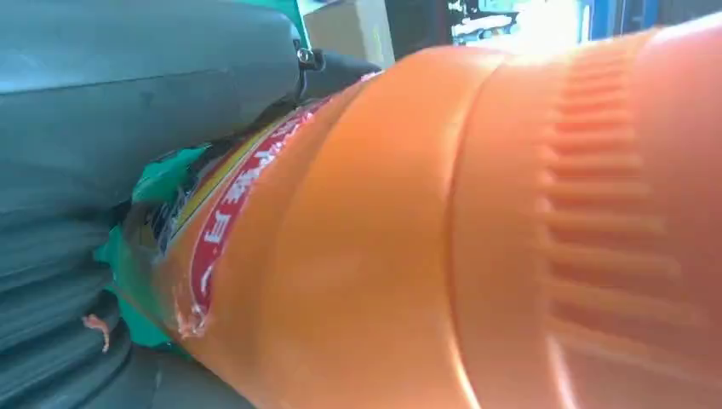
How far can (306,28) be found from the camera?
0.819m
